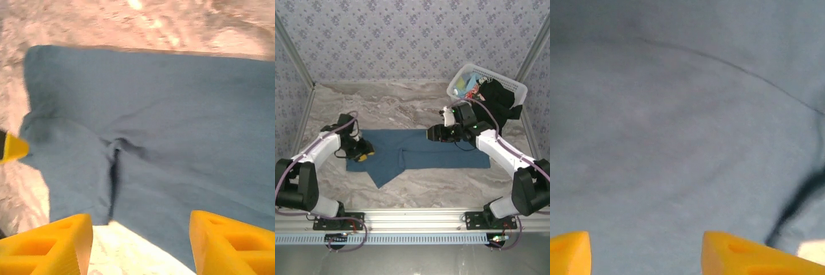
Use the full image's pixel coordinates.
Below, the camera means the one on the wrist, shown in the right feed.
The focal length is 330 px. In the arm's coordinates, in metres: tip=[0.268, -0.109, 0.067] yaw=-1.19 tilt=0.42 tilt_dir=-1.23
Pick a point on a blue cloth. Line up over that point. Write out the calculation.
Blue cloth: at (646, 92)
Where the gripper would land: (591, 154)
Error right in the image ≈ 0.025 m
Error up in the image ≈ 0.025 m
Image right, in the arm's axes = (cos(yaw), sin(yaw)) = (cos(-1.19), sin(-1.19)) = (0.372, -0.928)
Image up, in the arm's axes = (-sin(yaw), cos(yaw)) = (0.928, 0.372)
Move = error right × image right + error up × image up = 0.025 × (0.372, -0.928) + 0.025 × (0.928, 0.372) = (0.033, -0.014) m
Target = tip + move = (0.268, -0.109) + (0.033, -0.014) = (0.301, -0.123) m
Length of the move = √(0.033² + (-0.014)²) = 0.036 m
Lined up to begin with (within 0.02 m)? 0.036 ≥ 0.02, so no
